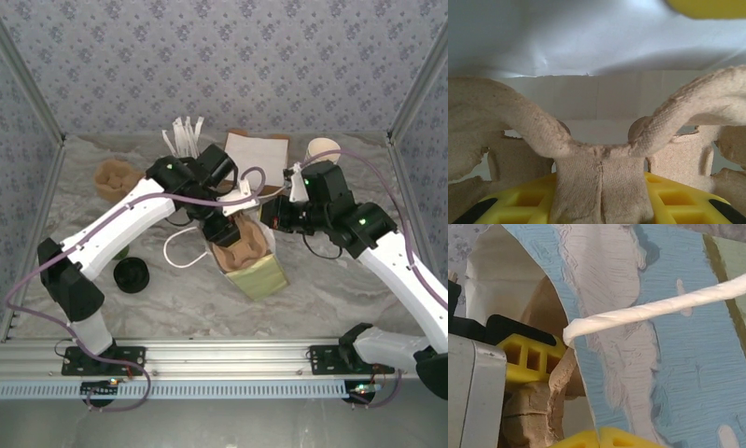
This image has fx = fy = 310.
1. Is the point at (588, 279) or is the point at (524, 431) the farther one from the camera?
The point at (524, 431)
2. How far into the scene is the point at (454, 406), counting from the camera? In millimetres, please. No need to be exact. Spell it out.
Seventy millimetres
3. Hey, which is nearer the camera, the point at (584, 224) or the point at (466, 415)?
The point at (466, 415)
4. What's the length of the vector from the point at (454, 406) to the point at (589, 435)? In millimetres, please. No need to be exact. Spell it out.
Thirty-six millimetres
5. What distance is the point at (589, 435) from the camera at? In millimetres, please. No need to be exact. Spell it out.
Eighty-six millimetres
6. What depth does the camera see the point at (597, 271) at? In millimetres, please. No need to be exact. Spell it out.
One hundred fifteen millimetres
